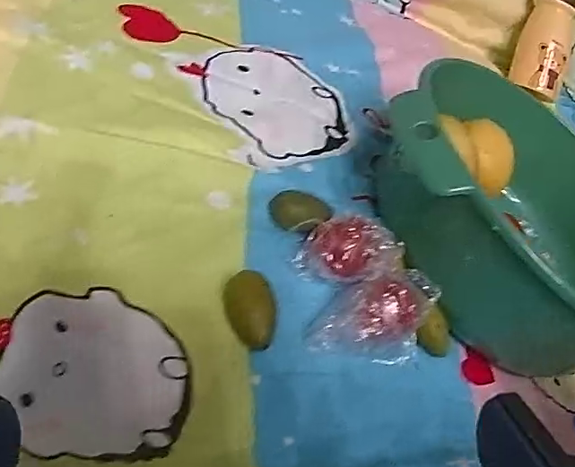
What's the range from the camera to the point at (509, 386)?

273mm.

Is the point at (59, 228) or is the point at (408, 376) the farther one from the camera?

The point at (408, 376).

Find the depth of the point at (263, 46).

359mm.

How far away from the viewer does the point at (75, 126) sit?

230mm.

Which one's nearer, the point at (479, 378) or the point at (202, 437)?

The point at (202, 437).

